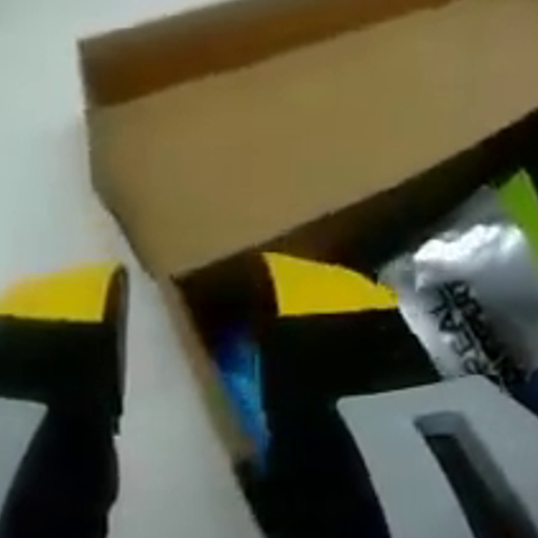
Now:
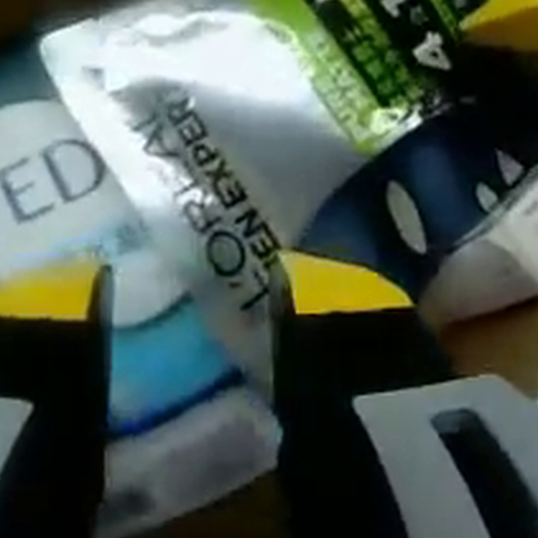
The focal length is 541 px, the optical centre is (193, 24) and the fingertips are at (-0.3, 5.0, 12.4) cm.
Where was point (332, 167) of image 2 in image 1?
out of view
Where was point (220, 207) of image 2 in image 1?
[487, 360]
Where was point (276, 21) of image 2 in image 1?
[525, 223]
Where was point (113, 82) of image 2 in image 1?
[420, 283]
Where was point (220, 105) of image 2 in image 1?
[489, 291]
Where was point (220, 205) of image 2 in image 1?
[487, 358]
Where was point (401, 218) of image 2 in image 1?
out of view
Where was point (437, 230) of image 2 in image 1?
out of view
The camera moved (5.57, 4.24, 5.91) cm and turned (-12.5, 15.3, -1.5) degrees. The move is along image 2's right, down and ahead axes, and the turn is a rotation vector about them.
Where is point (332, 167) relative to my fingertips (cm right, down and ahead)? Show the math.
Same point in image 1: out of view, so can't triangulate
Depth by eye ≈ 14.7 cm
Right of the camera ≈ 4.0 cm
Down from the camera ≈ 4.1 cm
Offset = (right, down, depth) - fingertips = (4.0, 4.1, 14.7) - (-0.3, 5.0, 12.4) = (4.3, -0.9, 2.3) cm
If I closed now, would that point be between the fingertips? no
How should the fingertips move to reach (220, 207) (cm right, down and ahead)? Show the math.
Same point in image 1: (487, 360)
Lens distortion: too large to triangulate
Depth by eye ≈ 14.0 cm
Right of the camera ≈ 0.7 cm
Down from the camera ≈ 4.9 cm
Offset = (right, down, depth) - fingertips = (0.7, 4.9, 14.0) - (-0.3, 5.0, 12.4) = (1.0, -0.1, 1.6) cm
If I closed now, would that point be between the fingertips? no
